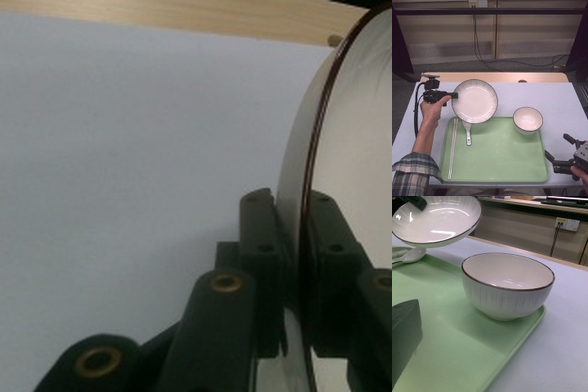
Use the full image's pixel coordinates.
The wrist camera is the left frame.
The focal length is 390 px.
Taking depth into account, what's the distance between the surface at [95, 249] and the surface at [324, 335]?
Answer: 13.4 cm
Taking depth into account, what's the distance between the surface at [224, 231] and the surface at [8, 308]?
Answer: 10.7 cm
Taking depth into account, what's the distance between the surface at [126, 58] and the surface at [362, 258]?
Answer: 21.6 cm
How much farther from the viewer is the surface at [206, 269] than the surface at [362, 258]?
Answer: 13.1 cm
